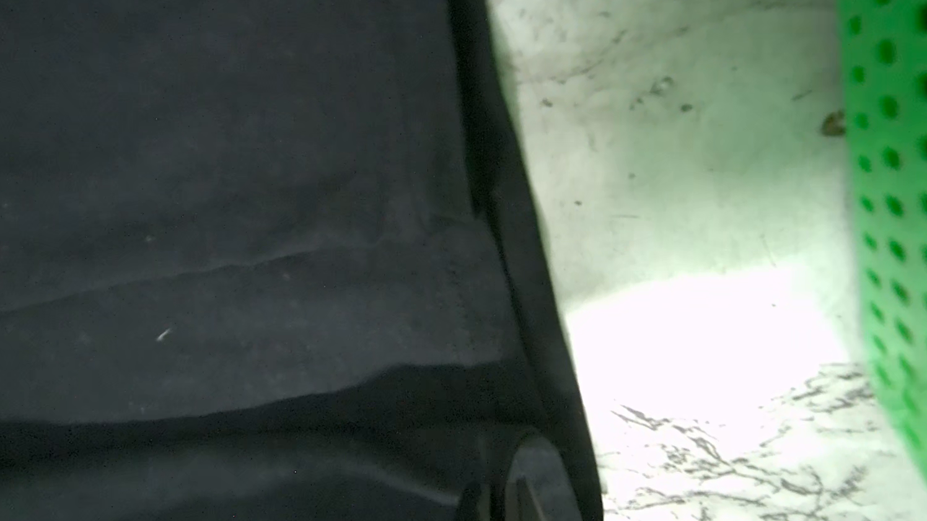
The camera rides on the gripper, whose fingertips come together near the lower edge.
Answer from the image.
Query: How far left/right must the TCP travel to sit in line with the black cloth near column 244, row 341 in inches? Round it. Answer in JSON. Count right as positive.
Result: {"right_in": -3}
